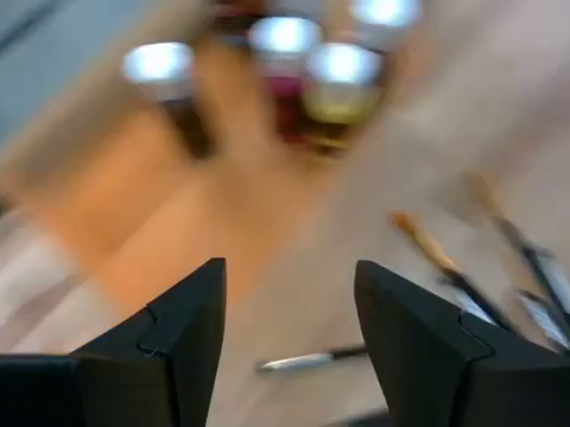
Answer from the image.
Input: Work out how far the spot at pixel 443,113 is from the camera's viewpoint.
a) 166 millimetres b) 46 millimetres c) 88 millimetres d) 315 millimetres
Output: d) 315 millimetres
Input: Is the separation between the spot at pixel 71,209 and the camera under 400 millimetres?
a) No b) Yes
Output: b) Yes
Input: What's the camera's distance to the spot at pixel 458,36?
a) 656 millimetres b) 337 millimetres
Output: b) 337 millimetres
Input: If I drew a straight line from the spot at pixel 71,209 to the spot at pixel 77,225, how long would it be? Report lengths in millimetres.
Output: 16 millimetres
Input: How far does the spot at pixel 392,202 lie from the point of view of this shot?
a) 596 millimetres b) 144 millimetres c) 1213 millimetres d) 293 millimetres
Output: d) 293 millimetres
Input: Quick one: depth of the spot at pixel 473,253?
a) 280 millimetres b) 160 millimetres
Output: a) 280 millimetres
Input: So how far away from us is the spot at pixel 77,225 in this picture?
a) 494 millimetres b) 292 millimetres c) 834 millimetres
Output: b) 292 millimetres
